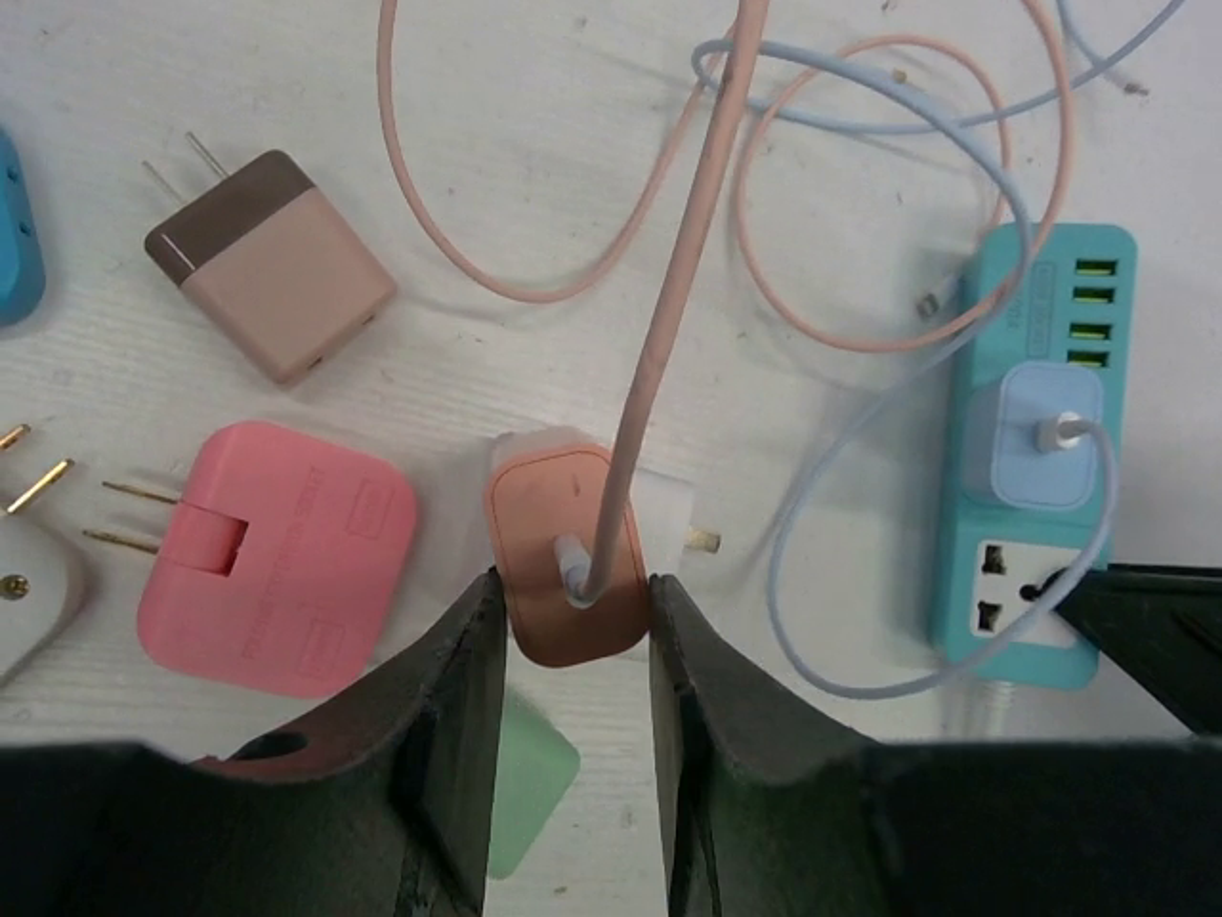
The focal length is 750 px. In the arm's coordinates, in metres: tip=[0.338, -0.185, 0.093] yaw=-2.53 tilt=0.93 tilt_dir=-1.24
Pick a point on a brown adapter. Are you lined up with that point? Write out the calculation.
Brown adapter: pixel (270, 258)
Going straight down, the gripper lands at: (582, 587)
Offset right in the picture ≈ -0.062 m
Offset up in the picture ≈ 0.074 m
Picture right, in the arm's axes = (cos(yaw), sin(yaw)) = (cos(-2.53), sin(-2.53)) = (-0.819, -0.574)
Picture up, in the arm's axes = (-sin(yaw), cos(yaw)) = (0.574, -0.819)
Move = offset right * picture right + offset up * picture up = -0.062 * (-0.819, -0.574) + 0.074 * (0.574, -0.819) = (0.093, -0.025) m
New position = tip + move = (0.338, -0.185) + (0.093, -0.025) = (0.431, -0.210) m
Length of the move = sqrt(0.093^2 + (-0.025)^2) = 0.096 m
Lined up (within 0.02 m)? 0.096 >= 0.02, so no
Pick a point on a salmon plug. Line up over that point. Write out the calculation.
Salmon plug: pixel (556, 518)
Going straight down, the gripper lands at: (582, 587)
Offset right in the picture ≈ -0.008 m
Offset up in the picture ≈ 0.014 m
Picture right, in the arm's axes = (cos(yaw), sin(yaw)) = (cos(-2.53), sin(-2.53)) = (-0.819, -0.574)
Picture up, in the arm's axes = (-sin(yaw), cos(yaw)) = (0.574, -0.819)
Move = offset right * picture right + offset up * picture up = -0.008 * (-0.819, -0.574) + 0.014 * (0.574, -0.819) = (0.015, -0.007) m
New position = tip + move = (0.338, -0.185) + (0.015, -0.007) = (0.353, -0.192) m
Length of the move = sqrt(0.015^2 + (-0.007)^2) = 0.017 m
Lined up to begin with (within 0.02 m)? 0.017 < 0.02, so yes
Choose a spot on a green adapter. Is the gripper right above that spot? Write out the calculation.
Green adapter: pixel (526, 780)
Going straight down, the gripper lands at: (582, 587)
Offset right in the picture ≈ 0.002 m
Offset up in the picture ≈ -0.059 m
Picture right, in the arm's axes = (cos(yaw), sin(yaw)) = (cos(-2.53), sin(-2.53)) = (-0.819, -0.574)
Picture up, in the arm's axes = (-sin(yaw), cos(yaw)) = (0.574, -0.819)
Move = offset right * picture right + offset up * picture up = 0.002 * (-0.819, -0.574) + (-0.059) * (0.574, -0.819) = (-0.036, 0.047) m
New position = tip + move = (0.338, -0.185) + (-0.036, 0.047) = (0.302, -0.138) m
Length of the move = sqrt((-0.036)^2 + 0.047^2) = 0.059 m
Lined up (within 0.02 m)? 0.059 >= 0.02, so no
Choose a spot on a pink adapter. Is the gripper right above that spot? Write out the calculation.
Pink adapter: pixel (277, 554)
Going straight down, the gripper lands at: (582, 587)
Offset right in the picture ≈ -0.059 m
Offset up in the picture ≈ 0.003 m
Picture right, in the arm's axes = (cos(yaw), sin(yaw)) = (cos(-2.53), sin(-2.53)) = (-0.819, -0.574)
Picture up, in the arm's axes = (-sin(yaw), cos(yaw)) = (0.574, -0.819)
Move = offset right * picture right + offset up * picture up = -0.059 * (-0.819, -0.574) + 0.003 * (0.574, -0.819) = (0.050, 0.031) m
New position = tip + move = (0.338, -0.185) + (0.050, 0.031) = (0.388, -0.154) m
Length of the move = sqrt(0.050^2 + 0.031^2) = 0.059 m
Lined up (within 0.02 m)? 0.059 >= 0.02, so no
